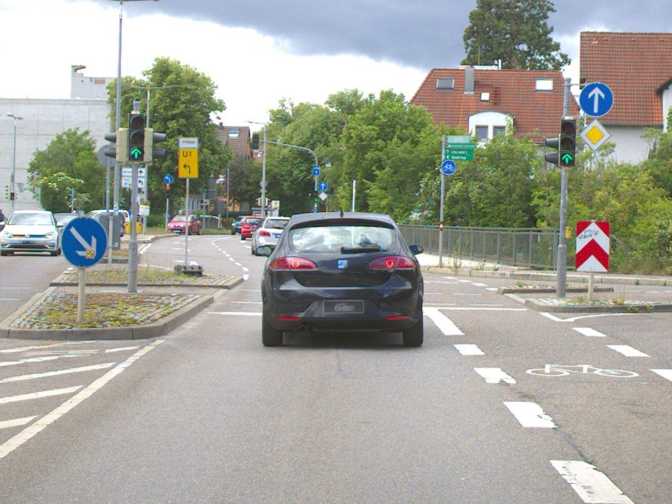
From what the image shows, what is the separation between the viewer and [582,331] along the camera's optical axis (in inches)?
854

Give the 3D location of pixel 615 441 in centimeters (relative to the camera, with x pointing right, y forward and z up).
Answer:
(180, 1141, -121)

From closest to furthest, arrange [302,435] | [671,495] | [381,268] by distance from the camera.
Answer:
[671,495] → [302,435] → [381,268]

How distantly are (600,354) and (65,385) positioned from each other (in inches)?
235

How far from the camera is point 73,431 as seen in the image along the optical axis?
11755 millimetres

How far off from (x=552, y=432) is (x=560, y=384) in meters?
3.28

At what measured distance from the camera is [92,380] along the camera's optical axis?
15432mm

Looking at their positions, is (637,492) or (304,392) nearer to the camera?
(637,492)

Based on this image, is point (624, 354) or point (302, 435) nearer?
point (302, 435)

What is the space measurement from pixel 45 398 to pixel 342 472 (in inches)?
184

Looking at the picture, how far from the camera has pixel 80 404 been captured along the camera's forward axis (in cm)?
1353

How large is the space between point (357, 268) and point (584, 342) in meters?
3.39

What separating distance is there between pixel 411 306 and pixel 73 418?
6.01 meters

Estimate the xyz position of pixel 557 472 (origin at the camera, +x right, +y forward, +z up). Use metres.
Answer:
(1.25, 10.02, -1.24)

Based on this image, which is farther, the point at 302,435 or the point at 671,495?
the point at 302,435

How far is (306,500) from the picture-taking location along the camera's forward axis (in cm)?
902

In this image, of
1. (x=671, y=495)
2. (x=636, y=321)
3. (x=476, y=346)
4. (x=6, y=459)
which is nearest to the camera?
(x=671, y=495)

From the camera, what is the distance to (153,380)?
15333 millimetres

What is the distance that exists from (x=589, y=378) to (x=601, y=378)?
0.36 feet

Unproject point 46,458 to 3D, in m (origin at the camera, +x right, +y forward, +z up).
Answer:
(-1.70, 10.47, -1.20)

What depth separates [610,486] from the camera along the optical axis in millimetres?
9561

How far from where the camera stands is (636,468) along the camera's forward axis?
1023 centimetres

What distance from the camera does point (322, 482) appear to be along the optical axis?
376 inches
